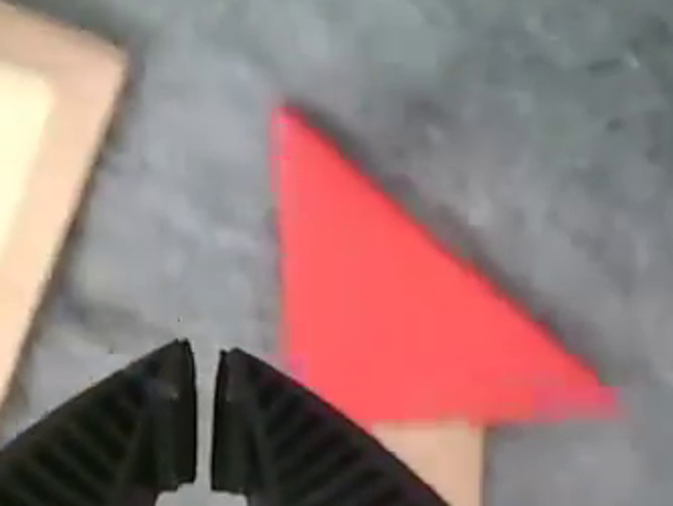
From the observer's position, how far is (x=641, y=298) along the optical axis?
0.20m

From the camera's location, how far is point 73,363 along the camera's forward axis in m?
0.19

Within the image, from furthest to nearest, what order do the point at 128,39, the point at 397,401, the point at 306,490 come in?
1. the point at 397,401
2. the point at 128,39
3. the point at 306,490

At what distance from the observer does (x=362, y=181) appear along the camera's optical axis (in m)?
0.18

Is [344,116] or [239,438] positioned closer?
[239,438]

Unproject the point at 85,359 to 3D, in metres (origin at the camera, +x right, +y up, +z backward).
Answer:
(-0.053, -0.023, -0.190)

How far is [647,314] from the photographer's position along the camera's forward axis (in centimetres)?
19.6

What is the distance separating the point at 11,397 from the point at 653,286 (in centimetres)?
13.7

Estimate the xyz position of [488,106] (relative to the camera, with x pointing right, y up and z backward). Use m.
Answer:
(0.029, 0.028, -0.178)

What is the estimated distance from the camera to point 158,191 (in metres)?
0.18

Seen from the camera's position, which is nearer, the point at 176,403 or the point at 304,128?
the point at 176,403

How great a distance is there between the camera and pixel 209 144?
17.5 centimetres

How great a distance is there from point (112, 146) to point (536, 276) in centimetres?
9.0

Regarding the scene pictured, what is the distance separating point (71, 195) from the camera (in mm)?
174

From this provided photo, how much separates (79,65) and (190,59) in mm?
21

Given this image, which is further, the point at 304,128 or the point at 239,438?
the point at 304,128

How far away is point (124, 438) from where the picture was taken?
0.10 meters

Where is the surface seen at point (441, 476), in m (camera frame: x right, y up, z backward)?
(0.022, -0.048, -0.200)

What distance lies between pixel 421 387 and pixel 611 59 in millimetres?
74

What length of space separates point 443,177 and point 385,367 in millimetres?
41

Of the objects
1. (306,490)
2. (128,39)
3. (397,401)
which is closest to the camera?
(306,490)

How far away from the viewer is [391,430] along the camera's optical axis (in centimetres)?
19.5

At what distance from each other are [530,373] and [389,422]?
0.101 feet
